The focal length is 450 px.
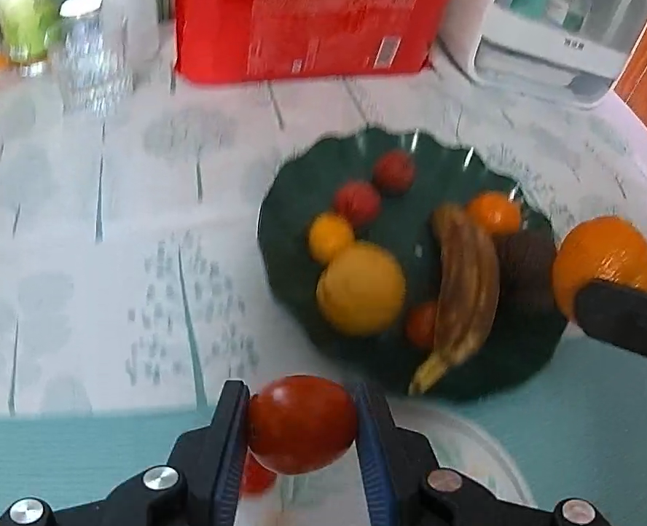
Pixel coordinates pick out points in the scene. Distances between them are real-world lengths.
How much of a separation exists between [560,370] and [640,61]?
1.92 m

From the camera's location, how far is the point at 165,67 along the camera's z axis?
442 millimetres

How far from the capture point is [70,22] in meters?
0.40

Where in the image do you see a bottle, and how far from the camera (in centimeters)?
(25,1), 34.3 centimeters

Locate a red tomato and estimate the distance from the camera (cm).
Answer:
[303, 434], 10.3 cm

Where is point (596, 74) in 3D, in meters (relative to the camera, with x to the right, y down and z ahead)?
(0.369, -0.255, 0.483)

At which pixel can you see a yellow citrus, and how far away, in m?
(360, 288), 0.256 m

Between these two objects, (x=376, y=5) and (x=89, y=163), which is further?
(x=376, y=5)

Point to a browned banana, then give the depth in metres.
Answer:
(465, 292), 0.242 metres

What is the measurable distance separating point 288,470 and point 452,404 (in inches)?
7.67

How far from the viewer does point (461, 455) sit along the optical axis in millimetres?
255

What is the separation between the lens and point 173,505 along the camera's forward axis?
7.0cm

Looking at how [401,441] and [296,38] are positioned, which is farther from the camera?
[296,38]

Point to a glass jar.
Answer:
(90, 59)

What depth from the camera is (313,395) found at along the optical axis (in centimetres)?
10.8

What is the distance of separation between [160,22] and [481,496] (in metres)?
0.60

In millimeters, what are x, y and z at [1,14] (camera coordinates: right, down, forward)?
(-351, -285, 346)

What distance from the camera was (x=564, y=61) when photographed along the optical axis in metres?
0.45

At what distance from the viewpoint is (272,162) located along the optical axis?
14.69 inches

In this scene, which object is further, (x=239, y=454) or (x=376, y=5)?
(x=376, y=5)

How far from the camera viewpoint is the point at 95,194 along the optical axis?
0.33m

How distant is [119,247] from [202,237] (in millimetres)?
63
